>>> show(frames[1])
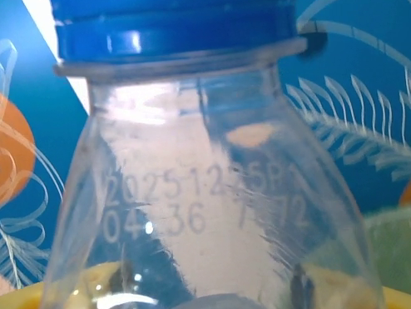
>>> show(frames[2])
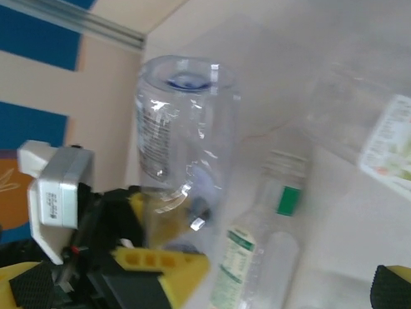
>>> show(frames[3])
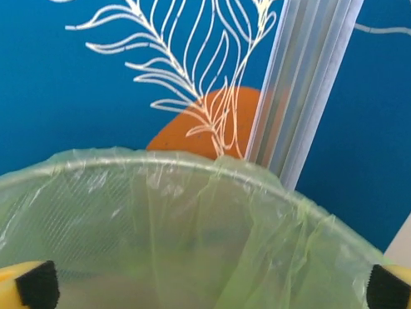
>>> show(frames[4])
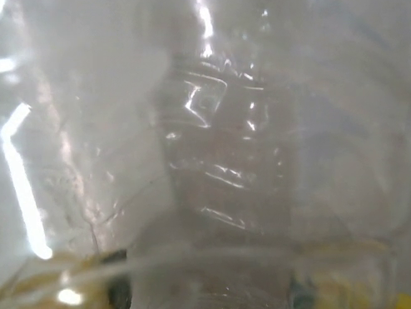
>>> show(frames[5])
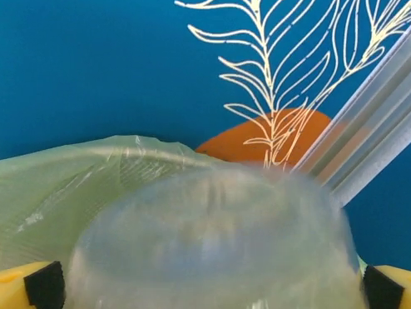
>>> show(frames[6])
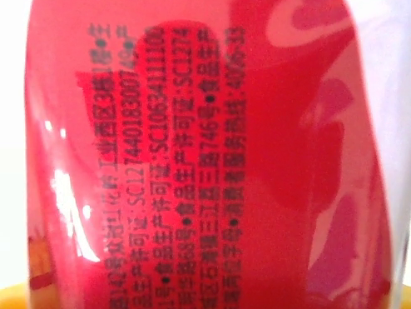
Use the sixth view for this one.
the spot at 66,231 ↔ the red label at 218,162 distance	27 mm
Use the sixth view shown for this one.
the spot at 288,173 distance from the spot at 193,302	26 mm
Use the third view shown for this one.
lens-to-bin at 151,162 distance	227 mm
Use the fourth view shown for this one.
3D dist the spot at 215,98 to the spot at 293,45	25 mm
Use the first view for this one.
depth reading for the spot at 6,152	369 mm
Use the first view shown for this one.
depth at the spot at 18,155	370 mm
